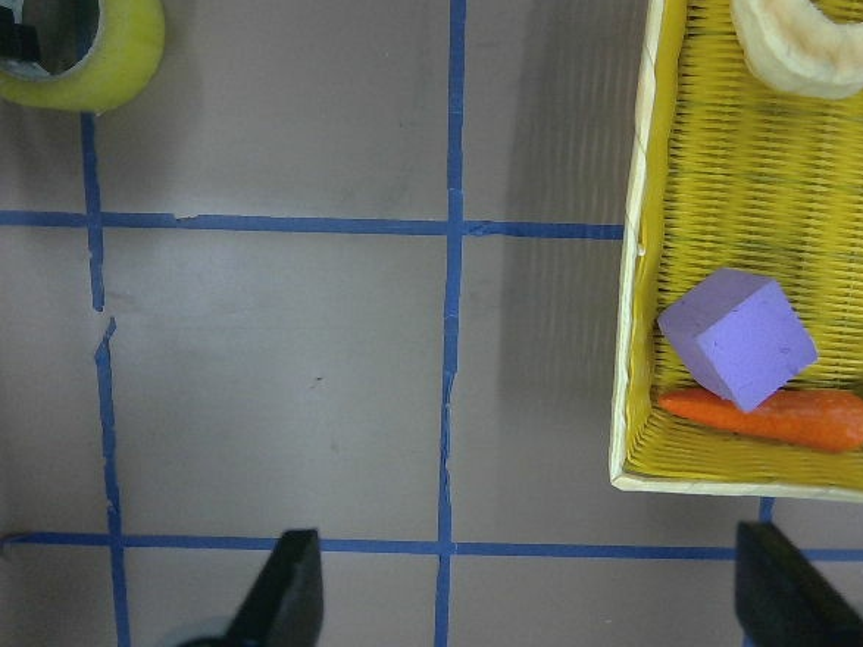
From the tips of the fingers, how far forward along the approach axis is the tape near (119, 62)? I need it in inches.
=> 10.6 in more.
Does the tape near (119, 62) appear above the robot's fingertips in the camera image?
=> Yes.
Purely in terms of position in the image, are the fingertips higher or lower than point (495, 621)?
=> The fingertips are higher in the image.
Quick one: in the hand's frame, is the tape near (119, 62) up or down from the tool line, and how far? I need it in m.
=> The up/down move of the end effector in its own frame that lines it up with the tape near (119, 62) is 0.173 m up.
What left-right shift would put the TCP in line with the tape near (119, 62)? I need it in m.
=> For the tape near (119, 62): 0.229 m to the left.
